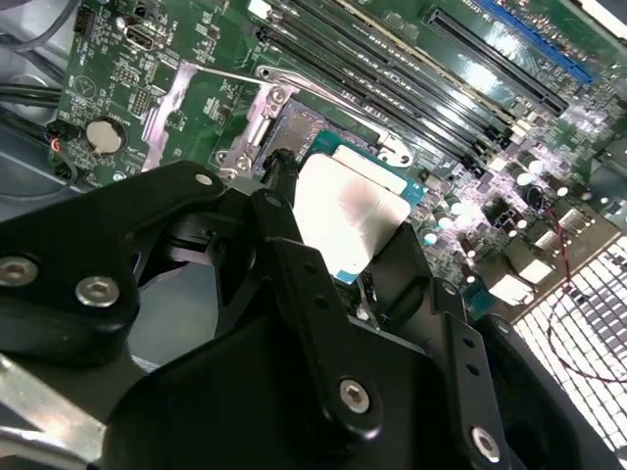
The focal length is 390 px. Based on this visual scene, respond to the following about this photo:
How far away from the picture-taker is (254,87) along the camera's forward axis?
0.215 m

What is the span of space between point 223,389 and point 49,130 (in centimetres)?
22.0

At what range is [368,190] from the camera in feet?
0.470

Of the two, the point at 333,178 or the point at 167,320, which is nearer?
the point at 333,178

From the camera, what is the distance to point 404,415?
0.242ft

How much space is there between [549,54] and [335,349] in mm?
205

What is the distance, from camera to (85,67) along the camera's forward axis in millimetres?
212

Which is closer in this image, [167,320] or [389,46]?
[389,46]

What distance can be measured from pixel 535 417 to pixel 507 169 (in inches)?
6.90

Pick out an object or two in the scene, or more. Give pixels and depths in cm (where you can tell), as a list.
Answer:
- cpu [350,211]: 14.8 cm
- socket [313,132]

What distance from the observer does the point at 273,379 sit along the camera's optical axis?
6.9 centimetres

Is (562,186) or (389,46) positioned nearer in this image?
(389,46)

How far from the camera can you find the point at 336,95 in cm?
21.3

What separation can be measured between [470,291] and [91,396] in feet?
0.888

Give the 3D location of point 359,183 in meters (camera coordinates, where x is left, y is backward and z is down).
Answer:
(-0.017, -0.142, -0.018)

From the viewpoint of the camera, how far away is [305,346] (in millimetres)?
69

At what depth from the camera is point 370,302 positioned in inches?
10.99

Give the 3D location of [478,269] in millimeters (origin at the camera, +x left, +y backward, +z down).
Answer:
(-116, -270, 26)
